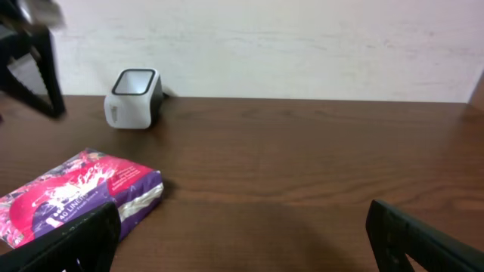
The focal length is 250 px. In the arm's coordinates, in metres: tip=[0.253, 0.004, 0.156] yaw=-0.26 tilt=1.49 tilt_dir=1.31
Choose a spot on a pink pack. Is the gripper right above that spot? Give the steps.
Pink pack: at (96, 178)
Where the gripper would land: below the picture
Gap right in the picture ~ -0.157 m
Gap up in the picture ~ 0.138 m
Picture right, in the arm's axes = (cos(yaw), sin(yaw)) = (cos(-0.26), sin(-0.26)) = (0.966, -0.257)
Picture up, in the arm's axes = (-sin(yaw), cos(yaw)) = (0.257, 0.966)
Move = gap right * picture right + gap up * picture up = -0.157 * (0.966, -0.257) + 0.138 * (0.257, 0.966) = (-0.116, 0.174) m
Target = tip + move = (0.253, 0.004) + (-0.116, 0.174) = (0.137, 0.178) m
Length of the move = sqrt((-0.116)**2 + 0.174**2) = 0.209 m
Lined up (within 0.02 m)? 0.209 >= 0.02, so no
